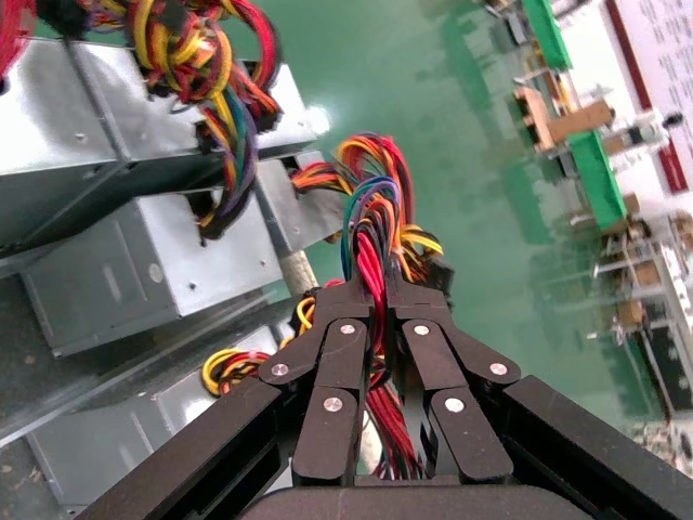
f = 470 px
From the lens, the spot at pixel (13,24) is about 192 millimeters away.
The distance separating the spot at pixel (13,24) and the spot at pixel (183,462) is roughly 204 millimeters.
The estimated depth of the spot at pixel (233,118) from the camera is 240 millimeters.
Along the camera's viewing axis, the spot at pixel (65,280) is 283 millimeters out.
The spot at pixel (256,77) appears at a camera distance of 330 millimeters.
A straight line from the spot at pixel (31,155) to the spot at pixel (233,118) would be 91 millimeters long.
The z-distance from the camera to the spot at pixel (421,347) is 109 millimeters.
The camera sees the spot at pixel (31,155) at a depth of 203 millimeters.
